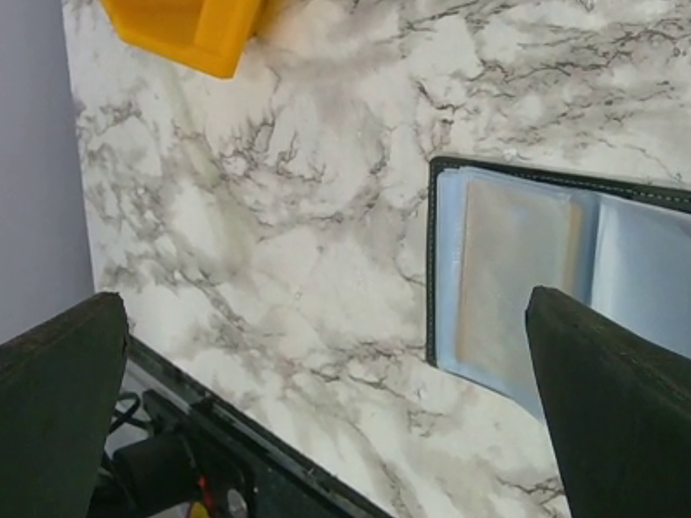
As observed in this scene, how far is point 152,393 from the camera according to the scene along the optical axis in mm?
679

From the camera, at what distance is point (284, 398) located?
47.9 cm

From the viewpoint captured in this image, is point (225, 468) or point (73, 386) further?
point (225, 468)

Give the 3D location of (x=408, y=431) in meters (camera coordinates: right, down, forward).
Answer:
(0.034, 0.093, 0.377)

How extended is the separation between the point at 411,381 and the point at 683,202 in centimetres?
18.0

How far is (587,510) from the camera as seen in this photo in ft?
0.376

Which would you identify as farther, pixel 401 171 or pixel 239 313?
pixel 239 313

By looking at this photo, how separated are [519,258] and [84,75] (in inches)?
21.73

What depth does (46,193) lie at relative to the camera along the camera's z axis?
77.0 centimetres

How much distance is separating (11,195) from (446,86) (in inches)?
23.86

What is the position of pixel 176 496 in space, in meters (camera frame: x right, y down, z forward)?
(-0.143, 0.201, 0.595)

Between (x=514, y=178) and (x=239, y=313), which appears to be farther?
(x=239, y=313)

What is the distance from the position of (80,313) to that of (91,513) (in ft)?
1.545

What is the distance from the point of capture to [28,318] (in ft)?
2.594

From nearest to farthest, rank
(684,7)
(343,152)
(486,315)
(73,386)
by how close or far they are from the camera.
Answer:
1. (73,386)
2. (684,7)
3. (486,315)
4. (343,152)

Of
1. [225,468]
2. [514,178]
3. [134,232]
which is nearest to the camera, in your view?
[514,178]

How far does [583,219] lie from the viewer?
253 millimetres

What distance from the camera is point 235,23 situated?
14.64 inches

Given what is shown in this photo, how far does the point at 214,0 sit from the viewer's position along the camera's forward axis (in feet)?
1.204

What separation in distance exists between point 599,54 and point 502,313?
0.367 ft

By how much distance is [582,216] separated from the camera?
253mm

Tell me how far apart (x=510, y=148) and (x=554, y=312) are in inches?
6.57

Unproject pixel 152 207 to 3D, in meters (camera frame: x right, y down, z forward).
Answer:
(-0.169, -0.046, 0.599)
